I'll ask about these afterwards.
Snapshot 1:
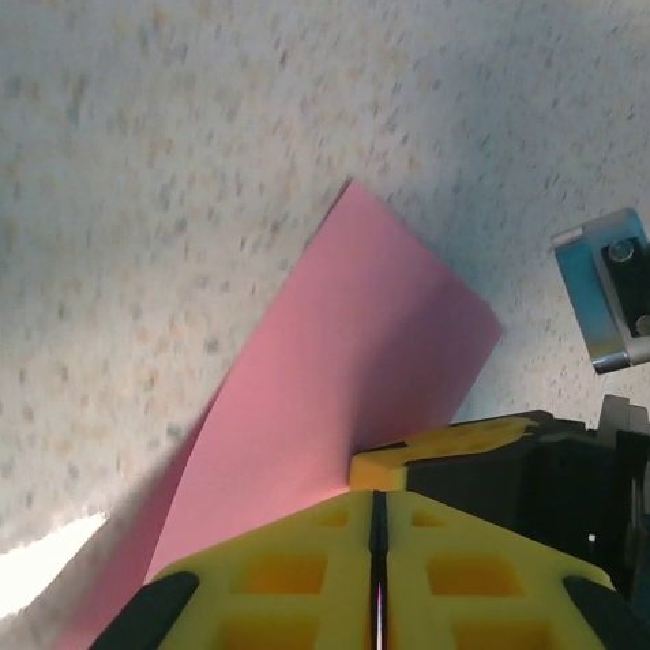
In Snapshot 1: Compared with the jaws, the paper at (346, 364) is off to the left.
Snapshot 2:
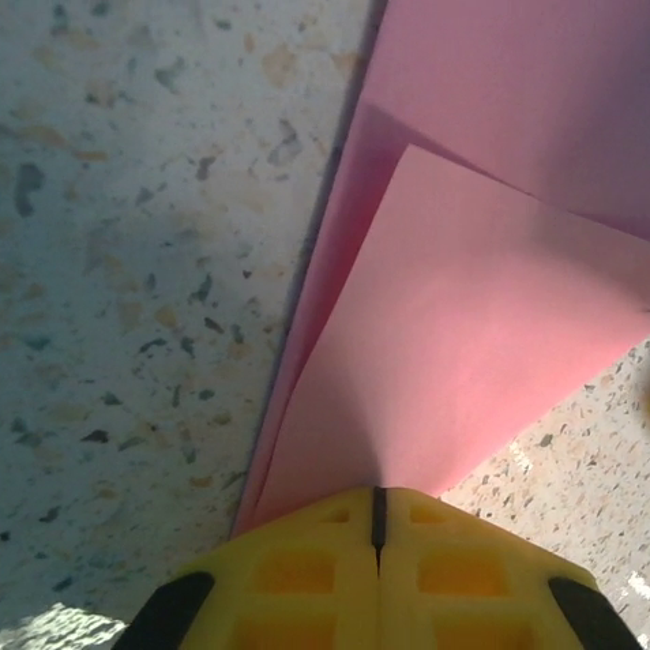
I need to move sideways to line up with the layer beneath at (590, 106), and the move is 1.4 inches right.
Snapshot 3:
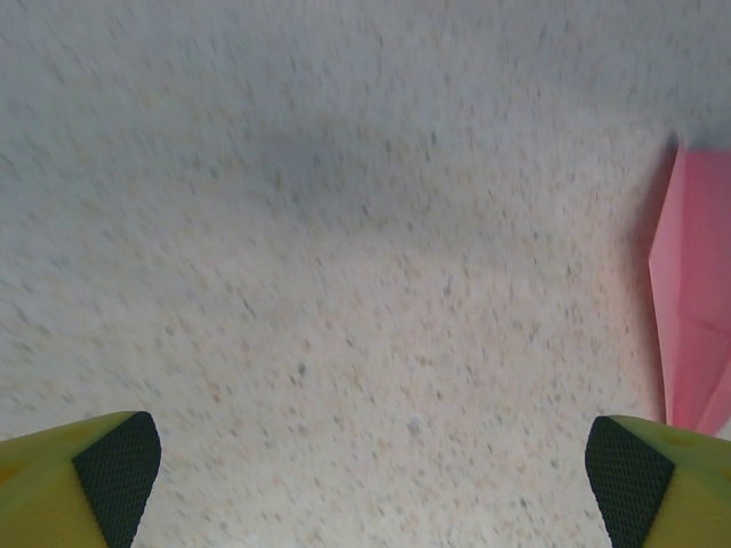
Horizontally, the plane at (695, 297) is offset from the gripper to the right.
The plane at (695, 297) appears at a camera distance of 9.9 inches.
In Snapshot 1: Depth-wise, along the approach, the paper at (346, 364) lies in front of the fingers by 3.7 inches.
